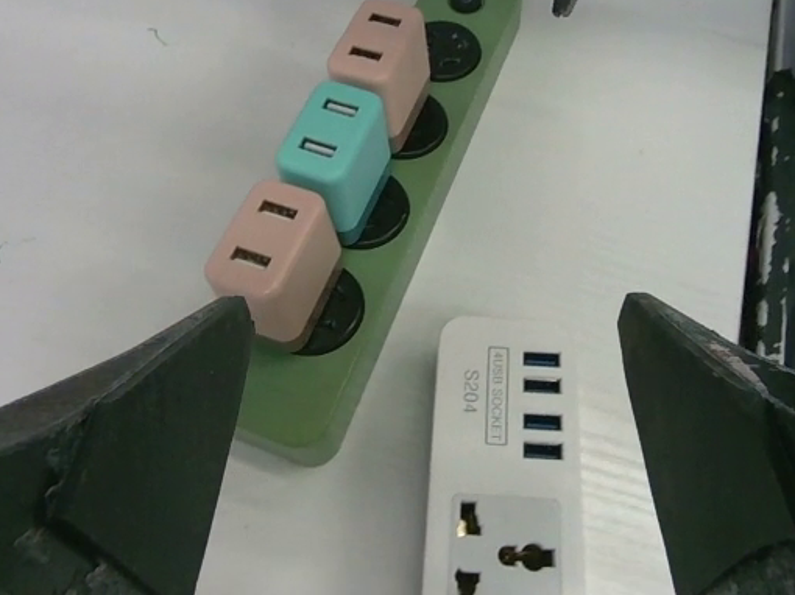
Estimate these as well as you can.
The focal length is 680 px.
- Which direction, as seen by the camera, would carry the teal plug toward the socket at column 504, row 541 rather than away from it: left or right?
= right
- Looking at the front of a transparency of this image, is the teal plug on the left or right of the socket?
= left
